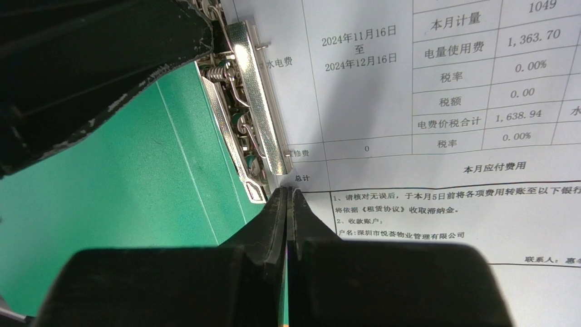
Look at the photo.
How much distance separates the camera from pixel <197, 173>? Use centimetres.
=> around 16.1 centimetres
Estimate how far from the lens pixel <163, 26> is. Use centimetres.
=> around 9.6 centimetres
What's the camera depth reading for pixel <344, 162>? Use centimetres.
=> around 13.6 centimetres
